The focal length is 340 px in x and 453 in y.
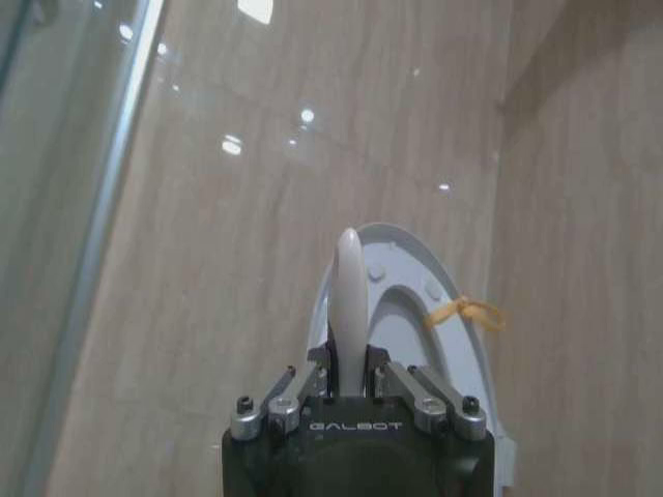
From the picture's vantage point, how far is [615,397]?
681mm

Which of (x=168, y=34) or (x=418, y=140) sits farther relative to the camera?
(x=418, y=140)

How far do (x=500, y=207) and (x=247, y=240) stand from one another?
2.682ft

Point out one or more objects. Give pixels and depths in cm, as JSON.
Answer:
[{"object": "handle", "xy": [350, 300], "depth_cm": 16.9}, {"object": "lid", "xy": [414, 311], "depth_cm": 66.8}]

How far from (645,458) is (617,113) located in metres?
0.580

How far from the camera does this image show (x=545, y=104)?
100.1 centimetres

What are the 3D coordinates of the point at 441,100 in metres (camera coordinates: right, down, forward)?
(0.358, -0.372, 1.076)

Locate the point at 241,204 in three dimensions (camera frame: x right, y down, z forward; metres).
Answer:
(-0.215, -0.090, 0.806)

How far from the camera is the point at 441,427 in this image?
0.354 ft

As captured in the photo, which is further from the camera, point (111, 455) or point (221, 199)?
point (221, 199)

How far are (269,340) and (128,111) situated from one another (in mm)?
484

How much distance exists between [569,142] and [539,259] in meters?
0.253

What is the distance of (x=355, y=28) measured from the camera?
3.218 ft

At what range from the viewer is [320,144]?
908 mm

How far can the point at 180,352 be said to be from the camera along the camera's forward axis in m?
0.703

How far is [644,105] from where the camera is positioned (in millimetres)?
743

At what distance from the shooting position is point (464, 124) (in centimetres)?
110.3

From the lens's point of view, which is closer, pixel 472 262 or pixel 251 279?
pixel 251 279
